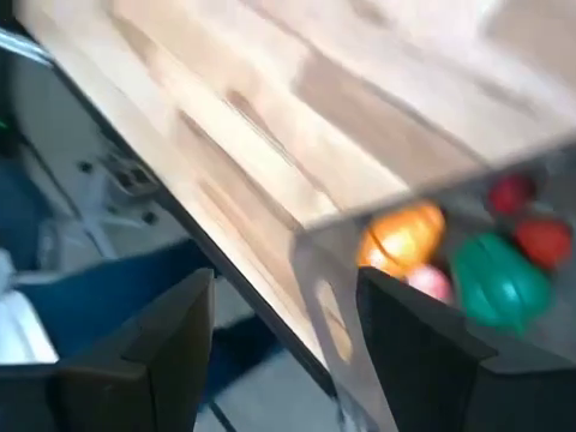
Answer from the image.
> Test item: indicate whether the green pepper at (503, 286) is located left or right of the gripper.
right
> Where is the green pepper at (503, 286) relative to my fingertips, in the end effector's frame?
right by 12.7 cm, then down by 5.6 cm, then forward by 9.1 cm
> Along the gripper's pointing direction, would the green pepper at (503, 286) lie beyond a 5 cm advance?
yes
